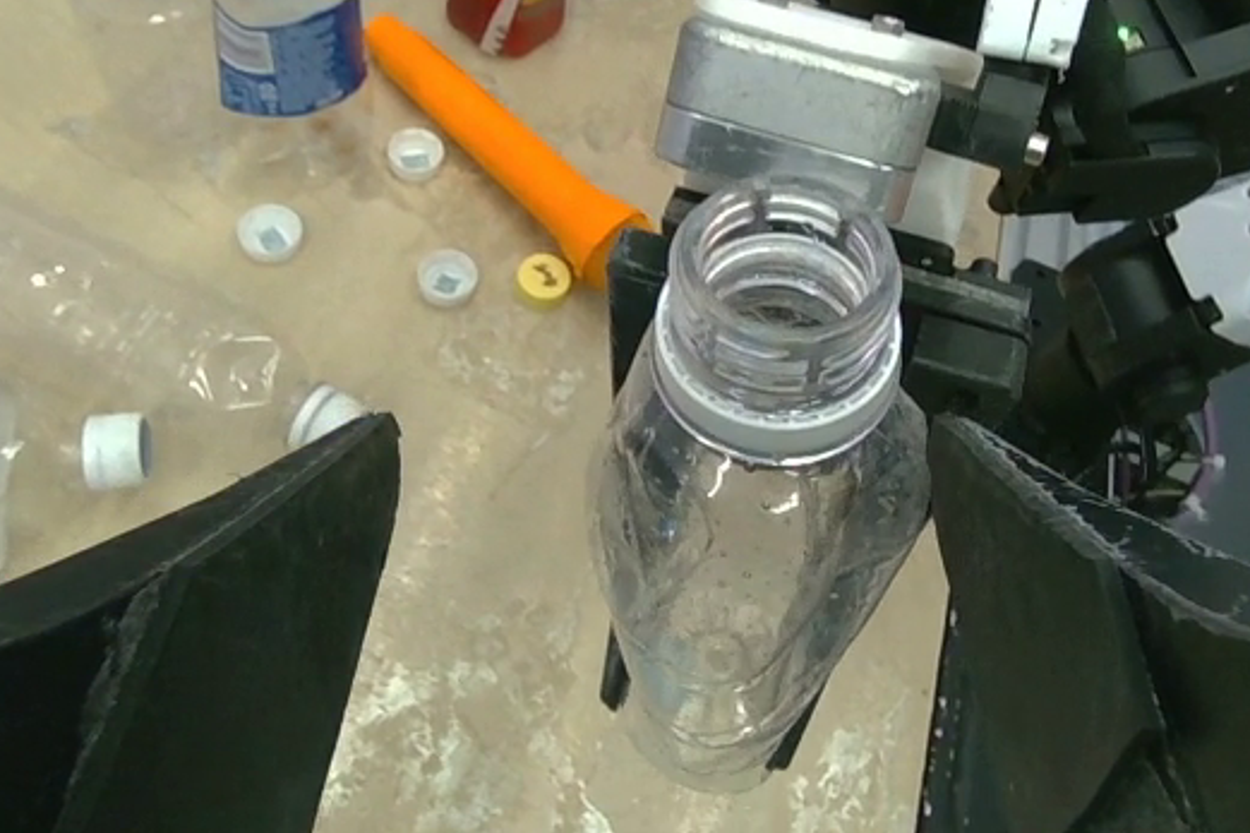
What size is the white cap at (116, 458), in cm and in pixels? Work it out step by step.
Physical size ~ 3.0 cm
Edge pixels: (116, 414), (116, 488)
Size in pixels = 488 - 414 = 74 px
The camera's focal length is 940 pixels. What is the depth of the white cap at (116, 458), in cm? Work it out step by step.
Depth = focal length * physical size / size in pixels = 940 * 3.0 / 74 = 38.1 cm
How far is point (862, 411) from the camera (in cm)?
12.1
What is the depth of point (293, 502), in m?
0.109
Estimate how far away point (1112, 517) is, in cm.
10.0
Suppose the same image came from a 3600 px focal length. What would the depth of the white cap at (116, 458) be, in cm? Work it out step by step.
Depth = focal length * physical size / size in pixels = 3600 * 3.0 / 74 = 145.9 cm
